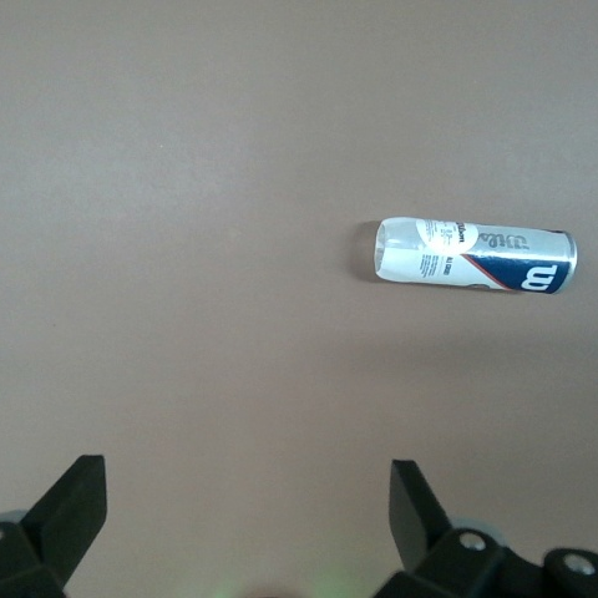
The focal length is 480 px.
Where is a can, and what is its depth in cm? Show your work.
Pixel: (475, 254)
Opposite edges: (374, 247), (577, 264)
Apparent size = sqrt((577 - 374)^2 + (264 - 247)^2) = 204 px
True size: about 22.4 cm
Distance = focal length * true size / apparent size = 480 * 22.4 / 204 = 52.7 cm
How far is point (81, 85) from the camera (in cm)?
58.4
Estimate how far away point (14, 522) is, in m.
0.112
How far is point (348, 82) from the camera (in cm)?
57.5
